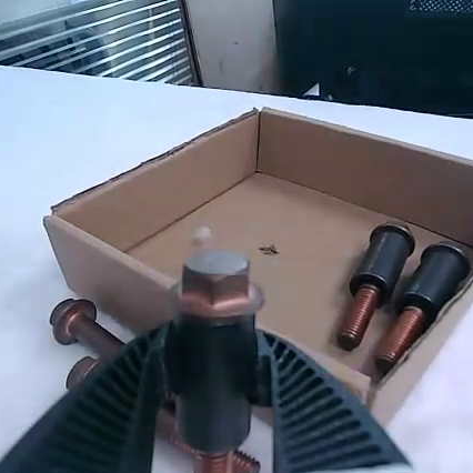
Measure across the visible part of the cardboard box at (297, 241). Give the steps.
Actual span ≈ 18.5 cm
Endpoints: (117, 176), (468, 304)
Span in pixels = √((468 - 117)² + (304 - 176)²) = 374 px
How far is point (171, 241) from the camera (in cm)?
31.0
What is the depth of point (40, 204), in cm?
35.9
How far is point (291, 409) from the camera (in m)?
0.099
